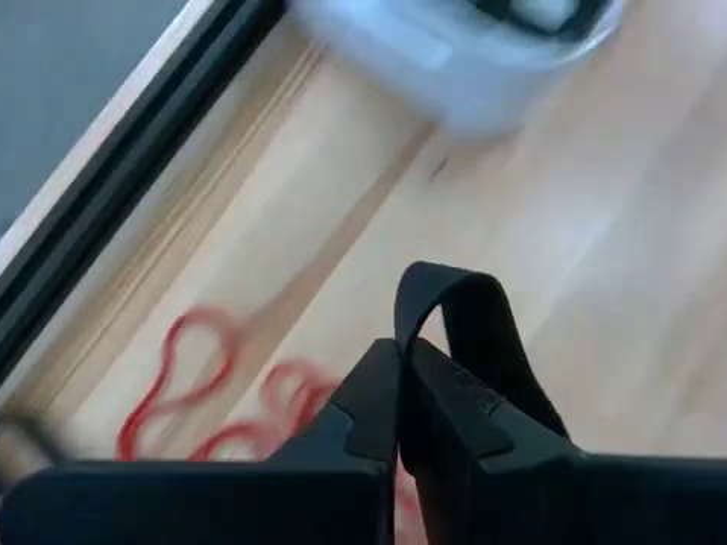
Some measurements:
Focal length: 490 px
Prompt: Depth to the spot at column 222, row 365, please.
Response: 0.220 m

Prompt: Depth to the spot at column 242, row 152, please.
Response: 0.233 m

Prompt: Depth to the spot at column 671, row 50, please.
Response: 0.229 m

